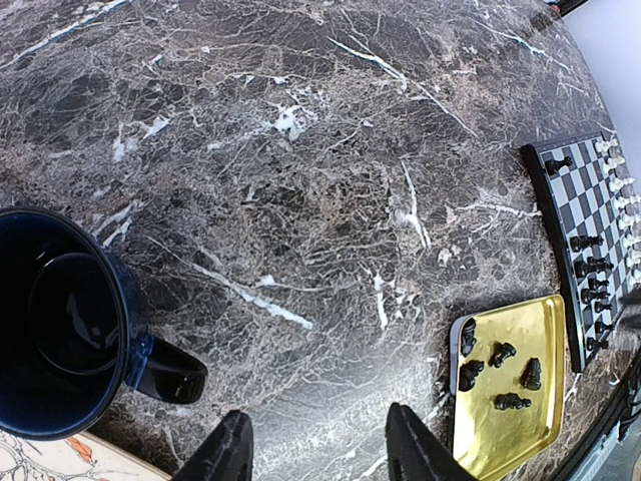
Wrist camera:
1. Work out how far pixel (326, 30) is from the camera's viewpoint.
I'd say 25.7cm.
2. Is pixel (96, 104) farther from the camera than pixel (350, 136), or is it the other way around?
The more distant is pixel (350, 136).
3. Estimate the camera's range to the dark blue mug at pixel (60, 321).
It's about 16.1cm away.
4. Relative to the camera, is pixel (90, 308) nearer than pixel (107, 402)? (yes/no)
no
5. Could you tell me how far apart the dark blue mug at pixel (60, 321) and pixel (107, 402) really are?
Roughly 9.8cm in a straight line.
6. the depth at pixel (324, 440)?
Looks like 20.9cm.
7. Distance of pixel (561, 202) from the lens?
Somewhere near 31.8cm.
